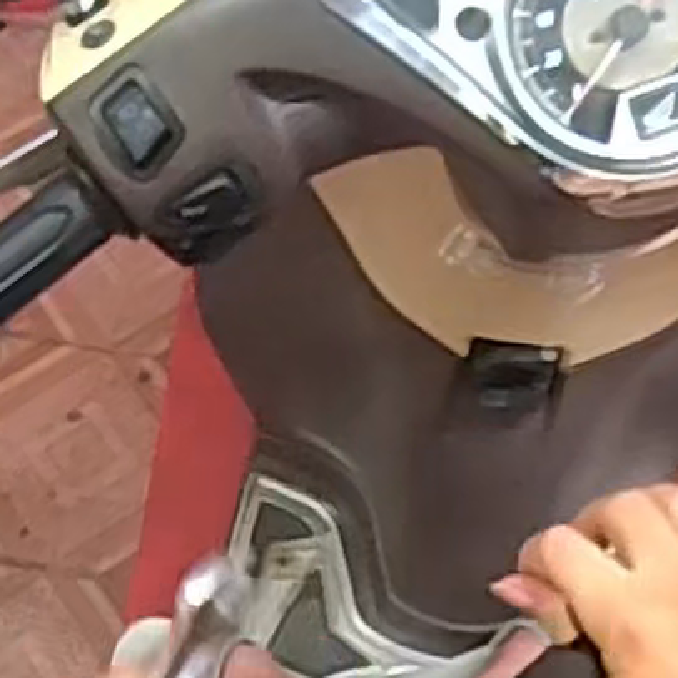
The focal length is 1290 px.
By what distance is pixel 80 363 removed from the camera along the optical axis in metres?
1.676

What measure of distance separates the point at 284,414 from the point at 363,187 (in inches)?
13.60

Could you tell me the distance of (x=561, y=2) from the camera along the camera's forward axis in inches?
18.76

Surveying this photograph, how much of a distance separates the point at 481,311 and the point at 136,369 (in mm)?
910

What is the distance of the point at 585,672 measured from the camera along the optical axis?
1.500ft

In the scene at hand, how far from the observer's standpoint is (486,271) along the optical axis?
82.7 cm

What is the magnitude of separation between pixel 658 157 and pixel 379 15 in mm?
115

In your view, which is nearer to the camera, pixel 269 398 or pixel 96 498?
pixel 269 398

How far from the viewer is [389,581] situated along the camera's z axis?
106.6 centimetres

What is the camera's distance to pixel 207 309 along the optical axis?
107.1 centimetres

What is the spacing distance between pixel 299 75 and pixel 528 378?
41.1cm

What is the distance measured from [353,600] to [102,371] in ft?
2.196

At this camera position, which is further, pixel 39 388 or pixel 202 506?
pixel 39 388

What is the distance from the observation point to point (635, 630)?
0.445m

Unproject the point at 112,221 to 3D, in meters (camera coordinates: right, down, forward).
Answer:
(-0.088, -0.046, 0.497)

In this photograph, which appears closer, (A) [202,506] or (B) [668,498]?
(B) [668,498]

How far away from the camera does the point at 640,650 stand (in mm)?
441

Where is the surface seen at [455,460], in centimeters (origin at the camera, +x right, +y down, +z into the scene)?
(8.1, 8.5, 91.4)

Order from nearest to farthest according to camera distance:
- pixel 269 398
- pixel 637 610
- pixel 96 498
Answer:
pixel 637 610, pixel 269 398, pixel 96 498

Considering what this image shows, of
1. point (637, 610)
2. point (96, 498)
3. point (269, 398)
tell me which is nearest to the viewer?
point (637, 610)

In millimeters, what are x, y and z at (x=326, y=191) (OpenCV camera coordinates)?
(-8, -91, 794)

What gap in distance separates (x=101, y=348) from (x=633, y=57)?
52.35 inches

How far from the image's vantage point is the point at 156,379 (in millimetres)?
1671
